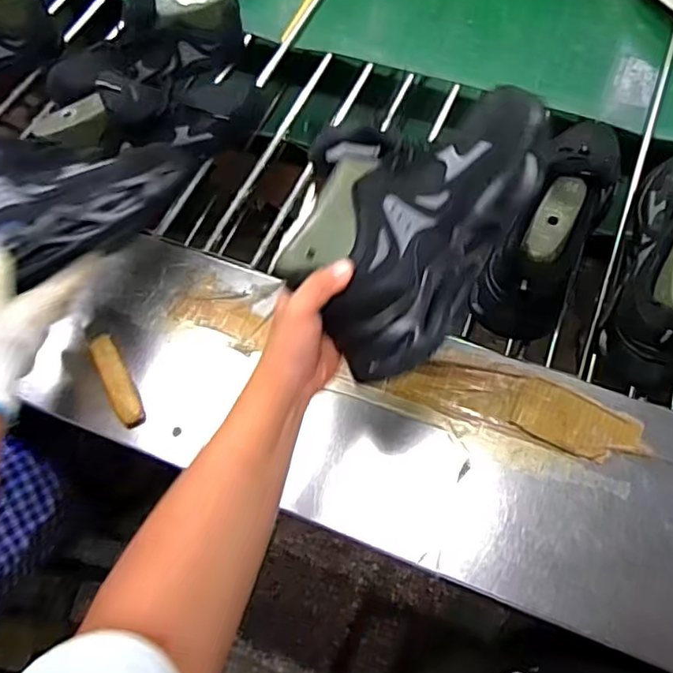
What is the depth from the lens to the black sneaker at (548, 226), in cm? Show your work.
Opposite edges: (596, 123), (500, 338)
Actual size across the line of sight ≈ 25.6 cm
Apparent size = sqrt((596 - 500)^2 + (338 - 123)^2) = 235 px
Focal length ≈ 620 px
Depth = focal length * actual size / apparent size = 620 * 25.6 / 235 = 67.5 cm
